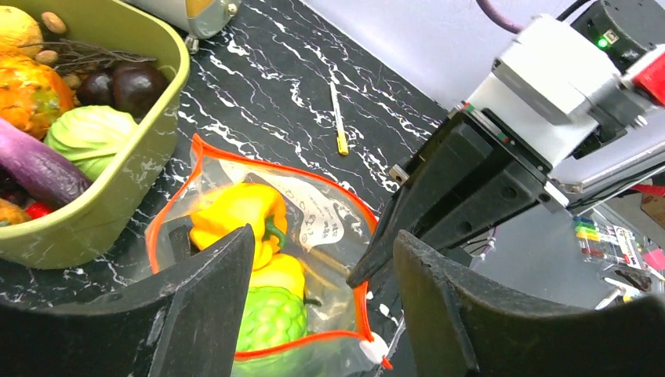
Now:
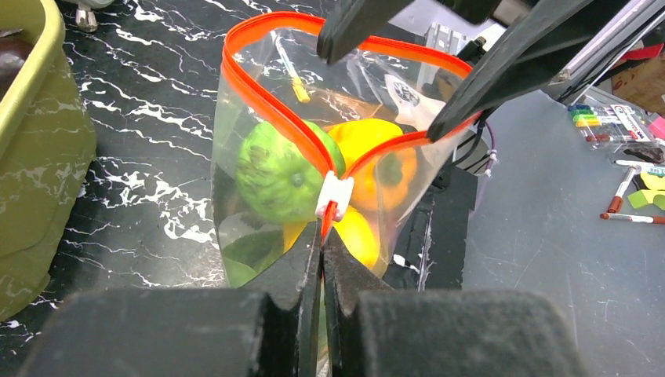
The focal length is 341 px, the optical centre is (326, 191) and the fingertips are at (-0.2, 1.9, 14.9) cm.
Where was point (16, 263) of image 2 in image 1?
[104, 230]
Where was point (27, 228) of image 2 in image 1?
[119, 207]
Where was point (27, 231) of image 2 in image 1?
[116, 205]
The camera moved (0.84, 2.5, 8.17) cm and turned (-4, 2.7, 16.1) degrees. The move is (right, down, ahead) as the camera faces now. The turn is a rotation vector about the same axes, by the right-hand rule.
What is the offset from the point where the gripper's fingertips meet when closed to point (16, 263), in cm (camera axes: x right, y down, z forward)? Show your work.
Same point in image 1: (104, 230)
Lens distortion: small
Without the rotation = (104, 230) rotated by (4, -2.7, -16.1) degrees = (100, 271)
Parallax in x = 100 - 16 = 84 px
Pixels from centre = 100 - 326 = -226 px
Depth = (focal length * move right - pixels from centre * move ahead) / parallax = (341 * 0.84 - (-226) * 8.17) / 84 = (286.44 - (-1846.42)) / 84 = 2132.86 / 84 = 25.4 cm
Right of the camera ≈ -23.5 cm
Down from the camera ≈ 5.5 cm
Offset = (right, down, depth) - fingertips = (-23.5, 5.5, 25.4) - (-0.2, 1.9, 14.9) = (-23.3, 3.6, 10.5) cm
Would closing now pinch that exact spot? no
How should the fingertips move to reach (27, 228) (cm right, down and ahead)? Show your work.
Same point in image 1: (119, 207)
Lens distortion: small
Without the rotation = (119, 207) rotated by (4, -2.7, -16.1) degrees = (108, 244)
Parallax in x = 108 - 27 = 81 px
Pixels from centre = 108 - 326 = -218 px
Depth = (focal length * move right - pixels from centre * move ahead) / parallax = (341 * 0.84 - (-218) * 8.17) / 81 = (286.44 - (-1781.06)) / 81 = 2067.5 / 81 = 25.5 cm
Right of the camera ≈ -22.8 cm
Down from the camera ≈ 2.8 cm
Offset = (right, down, depth) - fingertips = (-22.8, 2.8, 25.5) - (-0.2, 1.9, 14.9) = (-22.6, 0.9, 10.6) cm
Would closing now pinch that exact spot? no
